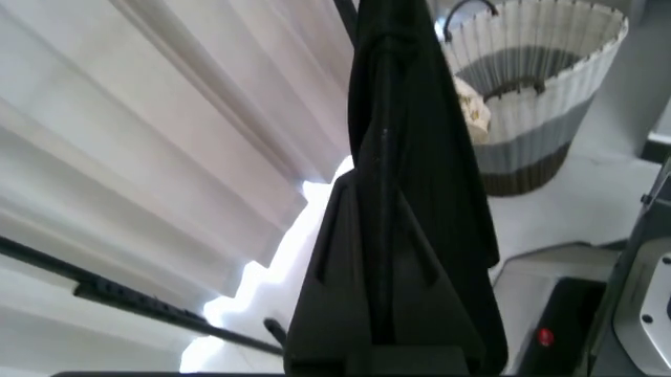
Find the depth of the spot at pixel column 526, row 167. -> 966 millimeters.
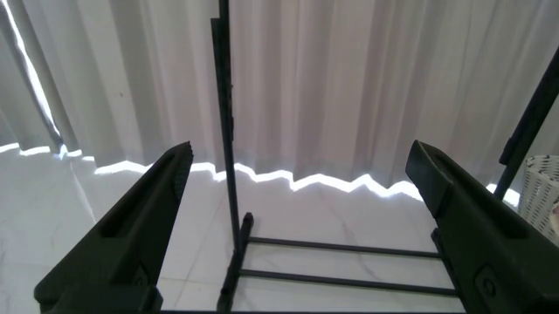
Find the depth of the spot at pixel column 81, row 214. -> 1102 millimeters.
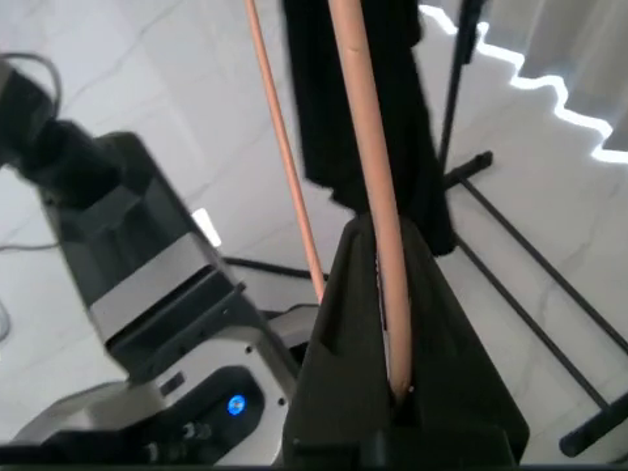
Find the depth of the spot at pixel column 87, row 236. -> 514 millimeters.
